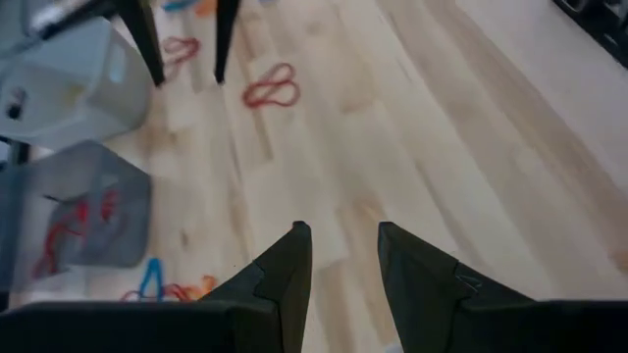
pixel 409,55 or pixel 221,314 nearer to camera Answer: Pixel 221,314.
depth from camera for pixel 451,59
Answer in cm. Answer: 32.2 centimeters.
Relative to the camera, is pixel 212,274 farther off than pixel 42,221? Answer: No.
